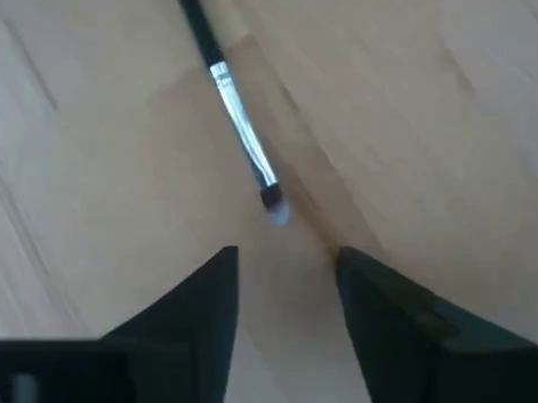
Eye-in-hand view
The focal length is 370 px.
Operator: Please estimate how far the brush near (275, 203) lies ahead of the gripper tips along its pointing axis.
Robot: 2.1 cm forward.
